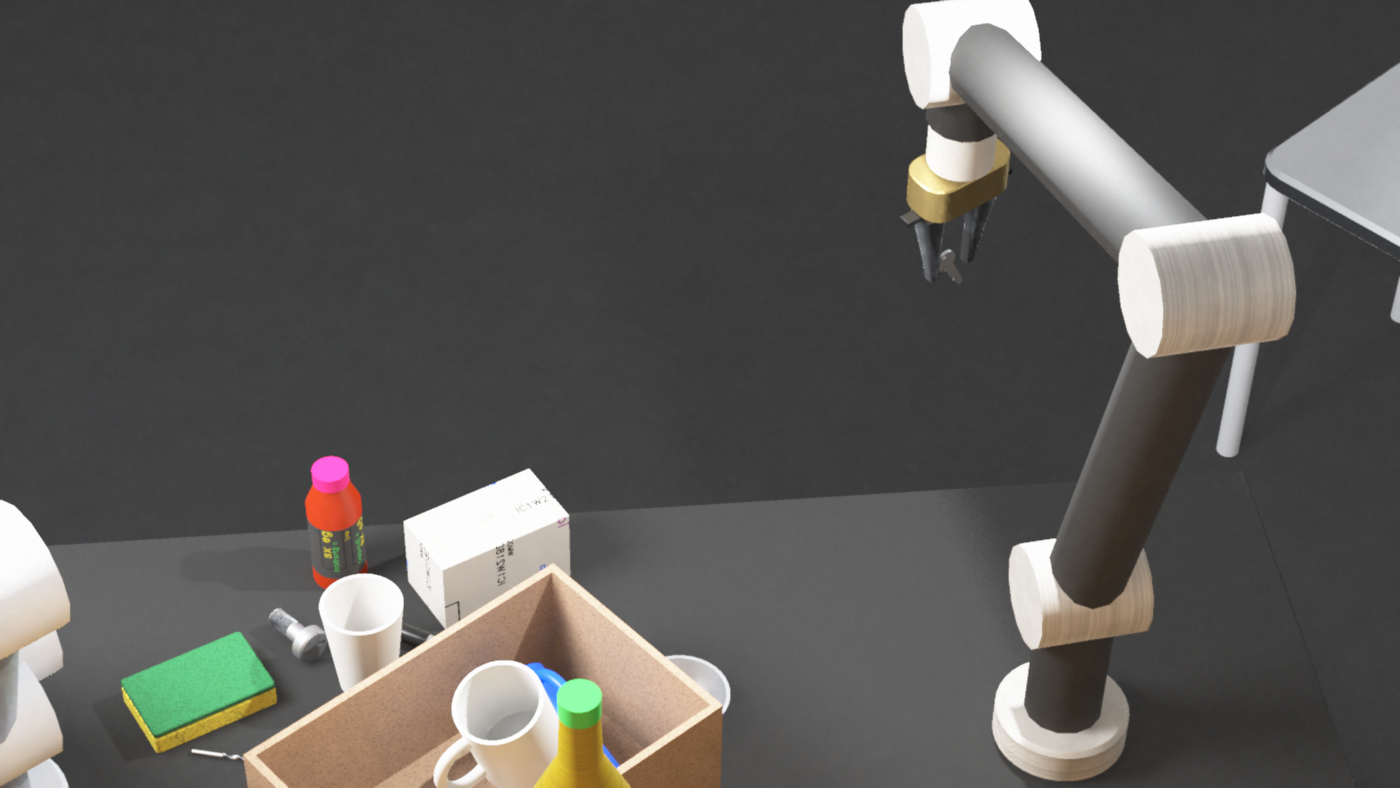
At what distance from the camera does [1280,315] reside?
1772mm

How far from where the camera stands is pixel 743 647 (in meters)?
2.331

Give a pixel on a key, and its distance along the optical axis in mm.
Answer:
(948, 265), 2392 mm

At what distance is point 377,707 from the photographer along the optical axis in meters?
2.158

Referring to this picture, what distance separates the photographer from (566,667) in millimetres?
2286

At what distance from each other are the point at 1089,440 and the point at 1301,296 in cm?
43.2

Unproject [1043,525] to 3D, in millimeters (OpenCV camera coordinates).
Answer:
(299, 115, 2443)

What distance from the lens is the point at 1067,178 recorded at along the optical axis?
6.371 feet

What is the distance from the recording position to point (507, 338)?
12.227 feet

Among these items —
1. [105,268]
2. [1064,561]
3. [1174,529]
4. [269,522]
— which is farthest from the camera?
[105,268]

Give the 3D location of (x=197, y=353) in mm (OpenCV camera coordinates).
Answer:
(-662, -53, 3696)

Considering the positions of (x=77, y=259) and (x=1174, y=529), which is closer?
(x=1174, y=529)

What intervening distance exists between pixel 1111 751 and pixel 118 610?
0.831m

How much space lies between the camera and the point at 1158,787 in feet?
7.305

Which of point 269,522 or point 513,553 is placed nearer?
point 513,553

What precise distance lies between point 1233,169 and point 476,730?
219.1 cm

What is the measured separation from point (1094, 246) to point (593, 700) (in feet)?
7.003

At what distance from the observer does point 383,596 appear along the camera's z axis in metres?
2.268
